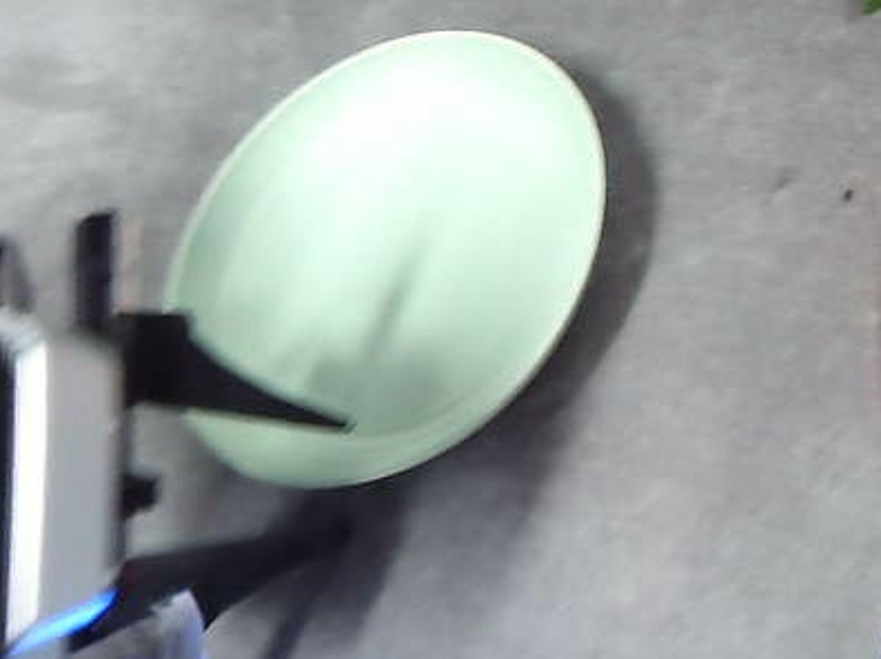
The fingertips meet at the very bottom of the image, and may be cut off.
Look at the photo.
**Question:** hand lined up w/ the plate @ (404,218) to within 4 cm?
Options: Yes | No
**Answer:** No

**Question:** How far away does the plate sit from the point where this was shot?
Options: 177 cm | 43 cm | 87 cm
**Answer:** 43 cm

